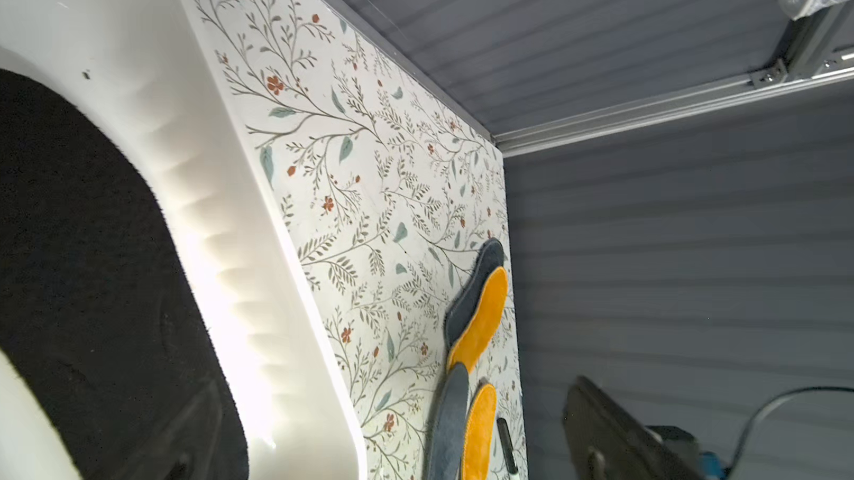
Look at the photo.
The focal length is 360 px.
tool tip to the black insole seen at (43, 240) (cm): 16.3
